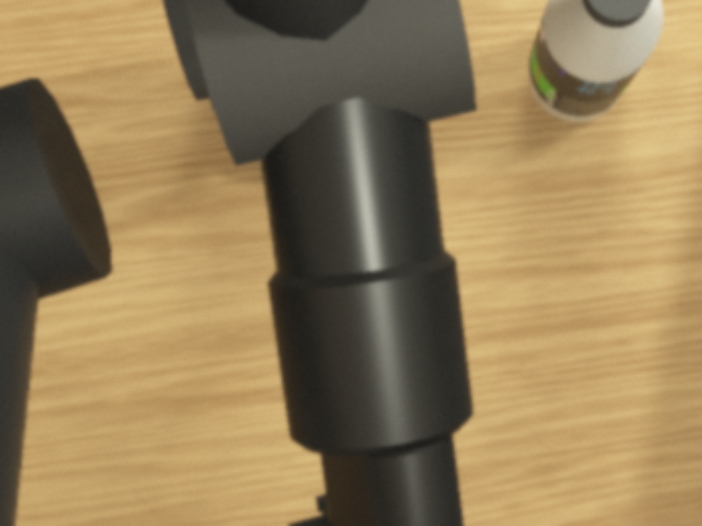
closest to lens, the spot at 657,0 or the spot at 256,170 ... the spot at 657,0
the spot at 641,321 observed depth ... 71.7 cm
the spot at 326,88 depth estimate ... 38.4 cm
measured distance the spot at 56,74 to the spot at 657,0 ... 32.2 cm
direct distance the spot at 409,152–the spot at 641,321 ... 35.3 cm
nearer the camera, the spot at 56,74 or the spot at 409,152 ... the spot at 409,152
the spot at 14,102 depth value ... 42.0 cm
